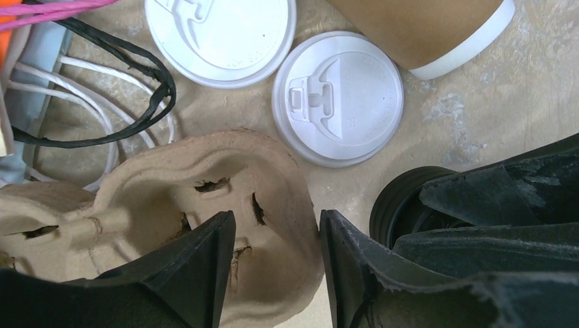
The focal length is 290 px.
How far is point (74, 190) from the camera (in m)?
0.154
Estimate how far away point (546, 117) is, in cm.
22.4
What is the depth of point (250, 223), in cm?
18.4
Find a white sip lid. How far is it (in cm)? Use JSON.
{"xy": [224, 39], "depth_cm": 17.3}
